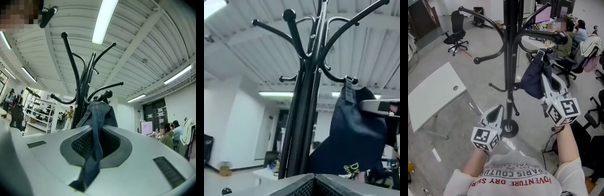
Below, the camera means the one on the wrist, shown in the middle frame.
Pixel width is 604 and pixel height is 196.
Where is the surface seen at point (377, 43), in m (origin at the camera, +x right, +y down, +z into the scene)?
(1.239, -0.960, 1.725)

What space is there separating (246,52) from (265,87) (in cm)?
155.2

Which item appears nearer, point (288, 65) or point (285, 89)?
point (288, 65)

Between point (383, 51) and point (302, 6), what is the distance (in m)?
1.526

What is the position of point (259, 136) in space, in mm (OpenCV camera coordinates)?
(-1529, 1309, 3942)

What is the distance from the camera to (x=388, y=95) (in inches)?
108.34

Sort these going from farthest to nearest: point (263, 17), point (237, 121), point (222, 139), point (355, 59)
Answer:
point (237, 121)
point (222, 139)
point (355, 59)
point (263, 17)

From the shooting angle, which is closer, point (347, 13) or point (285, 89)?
point (347, 13)

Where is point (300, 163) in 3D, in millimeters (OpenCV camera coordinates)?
(-5, 121, 198)

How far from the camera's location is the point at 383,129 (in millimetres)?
217

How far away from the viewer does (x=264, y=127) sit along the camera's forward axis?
4.243 metres

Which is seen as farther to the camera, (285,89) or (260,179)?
(285,89)

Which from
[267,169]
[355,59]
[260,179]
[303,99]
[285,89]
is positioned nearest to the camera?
[303,99]

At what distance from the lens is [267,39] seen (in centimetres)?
217.7

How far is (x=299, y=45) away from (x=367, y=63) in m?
2.479

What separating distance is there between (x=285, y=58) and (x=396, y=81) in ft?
8.874

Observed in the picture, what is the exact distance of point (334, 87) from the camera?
128.76 inches

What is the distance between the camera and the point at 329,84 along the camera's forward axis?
3.292 meters

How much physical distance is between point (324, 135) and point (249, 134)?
2.595 meters

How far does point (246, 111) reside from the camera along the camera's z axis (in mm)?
3531

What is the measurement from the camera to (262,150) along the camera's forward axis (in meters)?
4.018

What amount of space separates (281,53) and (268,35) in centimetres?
49.3

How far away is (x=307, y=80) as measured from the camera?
255 mm
